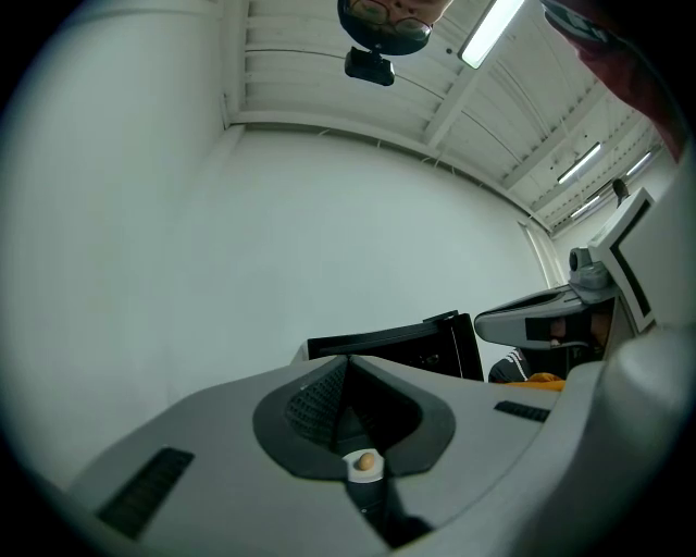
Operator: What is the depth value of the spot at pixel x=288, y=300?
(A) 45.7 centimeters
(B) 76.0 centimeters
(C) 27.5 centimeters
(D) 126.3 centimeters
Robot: (B)
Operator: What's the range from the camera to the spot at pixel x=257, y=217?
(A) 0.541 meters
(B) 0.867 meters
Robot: (B)
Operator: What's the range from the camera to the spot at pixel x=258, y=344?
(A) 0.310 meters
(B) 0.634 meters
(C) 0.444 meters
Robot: (B)
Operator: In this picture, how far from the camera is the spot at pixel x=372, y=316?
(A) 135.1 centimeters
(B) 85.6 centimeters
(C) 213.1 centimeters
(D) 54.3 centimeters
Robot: (B)
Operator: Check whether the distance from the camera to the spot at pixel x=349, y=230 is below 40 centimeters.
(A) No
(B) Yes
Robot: (A)
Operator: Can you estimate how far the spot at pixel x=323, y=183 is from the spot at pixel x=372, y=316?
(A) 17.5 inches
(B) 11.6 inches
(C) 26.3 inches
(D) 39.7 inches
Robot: (D)
